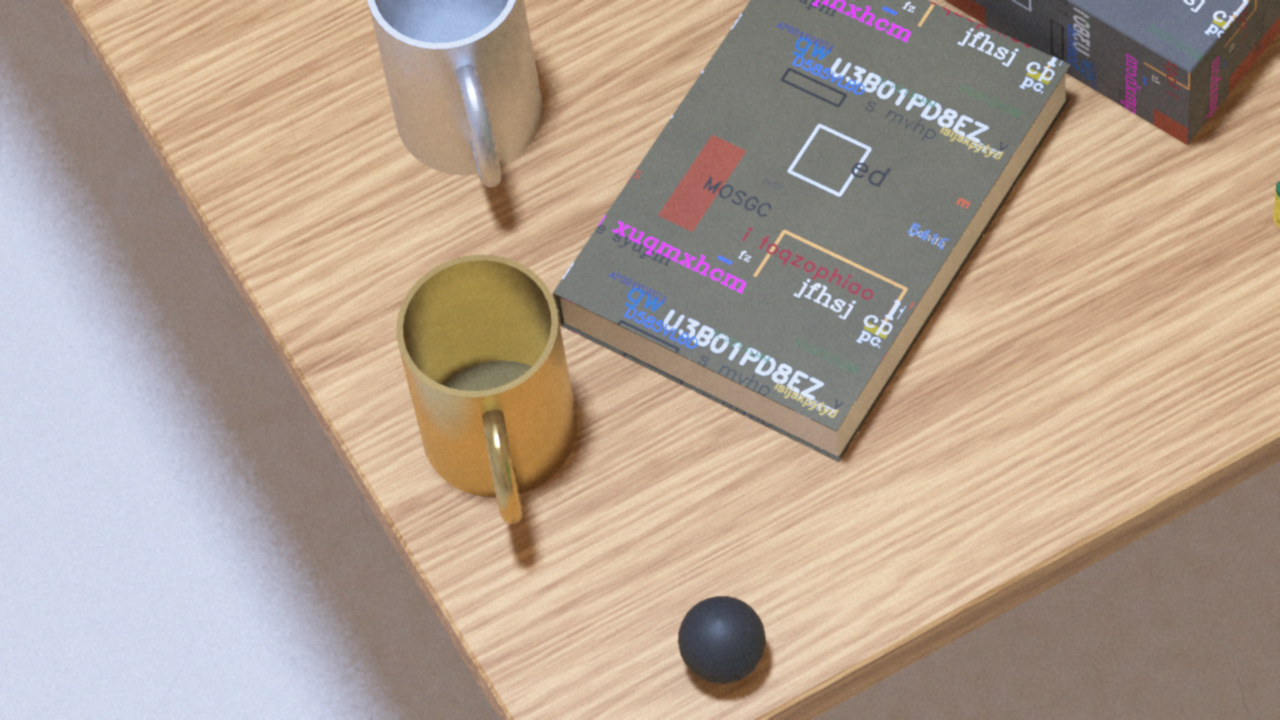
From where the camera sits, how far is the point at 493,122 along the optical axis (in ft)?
7.61

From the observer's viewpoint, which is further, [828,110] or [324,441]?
[324,441]

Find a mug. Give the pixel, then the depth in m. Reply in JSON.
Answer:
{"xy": [461, 82], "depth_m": 2.262}

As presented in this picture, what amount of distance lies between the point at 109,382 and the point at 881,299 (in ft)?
2.97

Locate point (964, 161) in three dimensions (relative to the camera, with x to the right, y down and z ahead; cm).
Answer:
(15.3, -9.3, 229.9)

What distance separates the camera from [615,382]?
7.521 ft

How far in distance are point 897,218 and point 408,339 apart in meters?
0.24

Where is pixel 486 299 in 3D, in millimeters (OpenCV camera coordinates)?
(-71, -28, 2247)

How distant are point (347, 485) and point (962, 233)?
2.656 feet

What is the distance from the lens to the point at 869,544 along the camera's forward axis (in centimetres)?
224.2

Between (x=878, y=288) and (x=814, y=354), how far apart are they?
0.149ft

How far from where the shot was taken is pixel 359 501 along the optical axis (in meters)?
3.00

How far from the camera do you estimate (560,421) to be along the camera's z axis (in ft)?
7.36

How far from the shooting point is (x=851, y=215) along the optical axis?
2.29 m

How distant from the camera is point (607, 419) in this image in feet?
7.49

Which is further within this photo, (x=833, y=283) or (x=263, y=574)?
(x=263, y=574)

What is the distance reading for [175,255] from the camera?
10.152 ft
